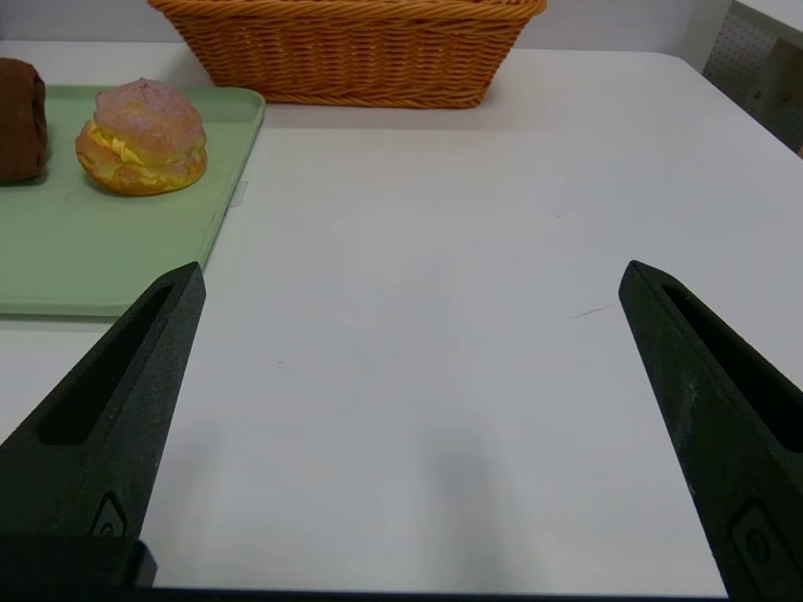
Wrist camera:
The round bun is roughly 3.0 inches across.
